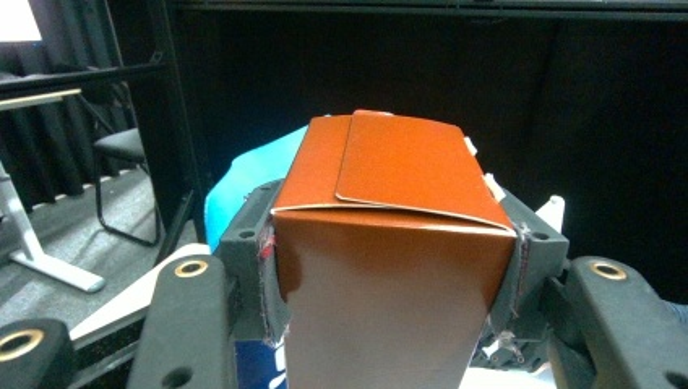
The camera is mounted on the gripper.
The distance from the camera to the carton at (390, 243) is 78 mm.
Between the spot at (96, 363) and the spot at (594, 175), the one more in the foreground is the spot at (96, 363).
The spot at (445, 20) lies at roughly 951 mm from the camera.
Along the camera's viewing axis, the spot at (323, 221) is 77 mm out.
From where the picture was taken, the spot at (239, 33) is about 1169 mm away.
As for the spot at (609, 15) and the spot at (312, 239), the farther away is the spot at (609, 15).
A straight line from the spot at (96, 363) to the carton at (390, 243) would be 60 mm long.
